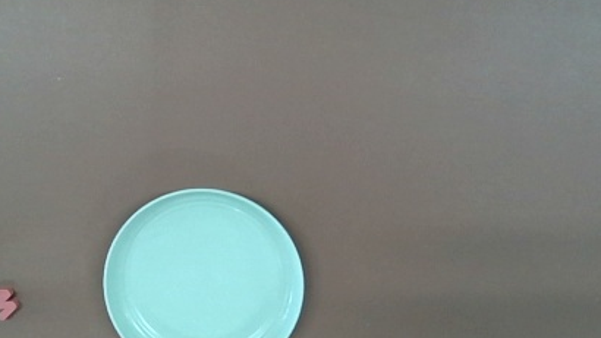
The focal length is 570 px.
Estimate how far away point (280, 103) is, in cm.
55.2
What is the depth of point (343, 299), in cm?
57.9
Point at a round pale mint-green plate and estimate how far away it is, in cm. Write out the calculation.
Pixel: (203, 275)
Edge pixels: (104, 284), (302, 284)
Size in the image = 302 − 104 = 198 px
Real size ≈ 19.7 cm
Distance from the camera = focal length × real size / size in the image = 570 × 19.7 / 198 = 56.7 cm
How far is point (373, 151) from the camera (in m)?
0.555
